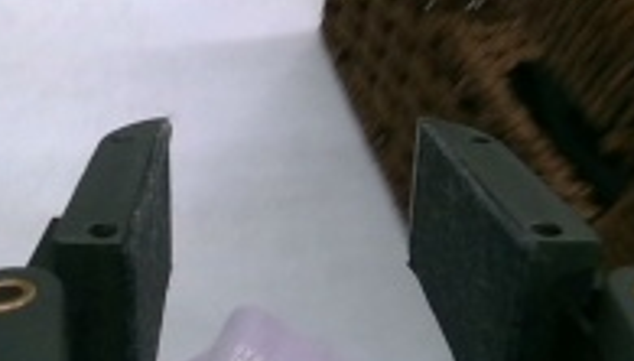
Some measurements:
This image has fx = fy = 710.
(1) The basket wall at pixel column 573, row 24 is how far from the camera? Round it. Don't use digits. Not visible? Then just say "n/a".
Solution: Sixteen centimetres.
